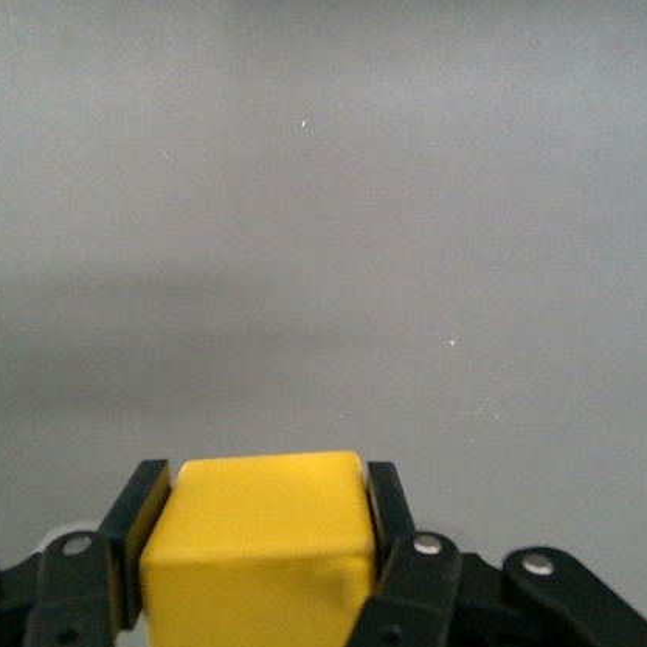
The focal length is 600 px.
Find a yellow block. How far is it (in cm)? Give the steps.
Pixel: (256, 565)
Edges: (143, 554), (374, 554)
Size in the image = 374 - 143 = 231 px
Actual size ≈ 4.8 cm
Depth = focal length · actual size / size in the image = 600 · 4.8 / 231 = 12.5 cm
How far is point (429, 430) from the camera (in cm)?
57.2
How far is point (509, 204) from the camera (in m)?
0.51
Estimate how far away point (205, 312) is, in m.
0.55
